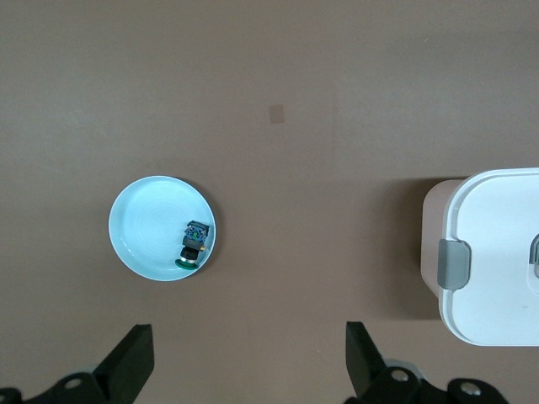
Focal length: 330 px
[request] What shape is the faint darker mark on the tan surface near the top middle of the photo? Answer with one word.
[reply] Square
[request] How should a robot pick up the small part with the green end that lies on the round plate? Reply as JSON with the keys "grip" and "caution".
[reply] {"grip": "close the fingers gently on the sides of its body", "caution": "avoid tipping the plate"}
[request] Looking at this photo, what's the depth of the box at <497, 253> (inches)?
[reply] Close to 16.1 inches.
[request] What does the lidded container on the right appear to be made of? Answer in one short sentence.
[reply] It appears to be made of plastic.
[request] What's the approach-axis offset to the green-capped switch at <193, 246> from the fingertips (inches)?
[reply] Looks like 14.8 inches.
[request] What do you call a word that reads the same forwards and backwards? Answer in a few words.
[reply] A palindrome
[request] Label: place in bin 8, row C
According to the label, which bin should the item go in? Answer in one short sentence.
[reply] The item should go in bin 8.
[request] Determine whether the box at <497, 253> is positioned to the right of the gripper in the frame. Write 1 for yes and 0 for no.
[reply] 1
